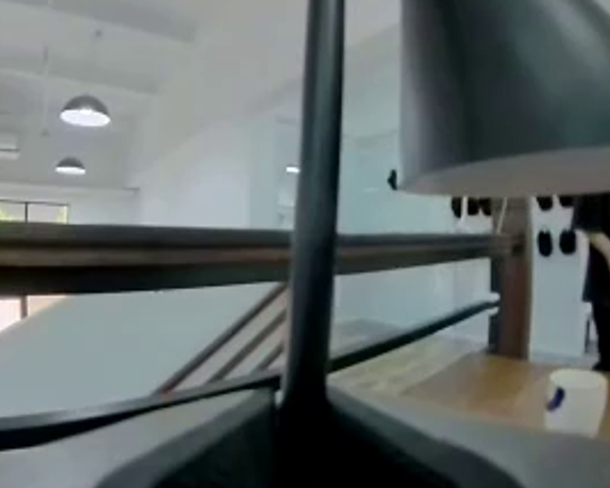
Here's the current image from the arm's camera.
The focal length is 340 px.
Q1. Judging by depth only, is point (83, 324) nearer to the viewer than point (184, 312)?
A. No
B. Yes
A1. B

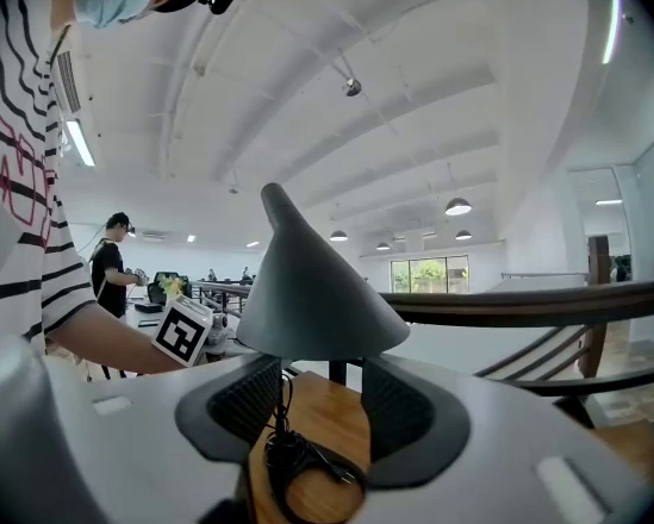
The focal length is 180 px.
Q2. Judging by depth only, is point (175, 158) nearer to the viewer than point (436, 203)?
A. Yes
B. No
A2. A

